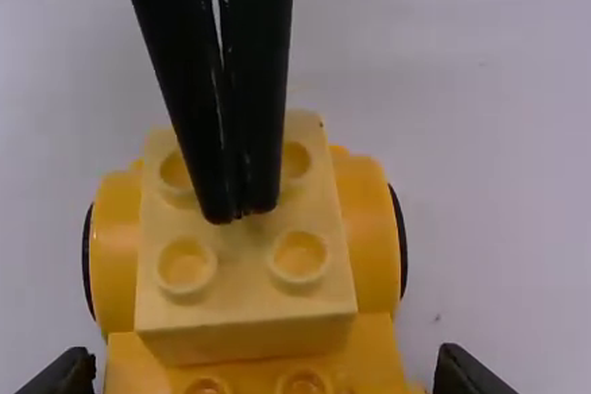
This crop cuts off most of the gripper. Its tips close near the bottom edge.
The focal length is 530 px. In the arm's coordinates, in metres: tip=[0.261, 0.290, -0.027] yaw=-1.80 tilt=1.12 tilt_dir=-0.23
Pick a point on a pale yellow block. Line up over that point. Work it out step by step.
Pale yellow block: pixel (238, 298)
Going straight down, the gripper lands at: (268, 378)
Gap right in the image ≈ -0.004 m
Gap up in the image ≈ 0.002 m
Image right, in the arm's axes = (cos(yaw), sin(yaw)) = (cos(-1.80), sin(-1.80)) = (-0.227, -0.974)
Image up, in the arm's axes = (-sin(yaw), cos(yaw)) = (0.974, -0.227)
Move = gap right × image right + gap up × image up = -0.004 × (-0.227, -0.974) + 0.002 × (0.974, -0.227) = (0.003, 0.003) m
New position = tip + move = (0.261, 0.290) + (0.003, 0.003) = (0.264, 0.293) m
Length of the move = √(0.003² + 0.003²) = 0.004 m
Lined up to begin with (within 0.02 m)? 0.004 < 0.02, so yes
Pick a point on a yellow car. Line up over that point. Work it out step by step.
Yellow car: pixel (379, 360)
Going straight down, the gripper lands at: (268, 378)
Gap right in the image ≈ 0.018 m
Gap up in the image ≈ 0.000 m
Image right, in the arm's axes = (cos(yaw), sin(yaw)) = (cos(-1.80), sin(-1.80)) = (-0.227, -0.974)
Image up, in the arm's axes = (-sin(yaw), cos(yaw)) = (0.974, -0.227)
Move = gap right × image right + gap up × image up = 0.018 × (-0.227, -0.974) + 0.000 × (0.974, -0.227) = (-0.004, -0.018) m
New position = tip + move = (0.261, 0.290) + (-0.004, -0.018) = (0.257, 0.272) m
Length of the move = √((-0.004)² + (-0.018)²) = 0.018 m
Lined up to begin with (within 0.02 m)? 0.018 < 0.02, so yes
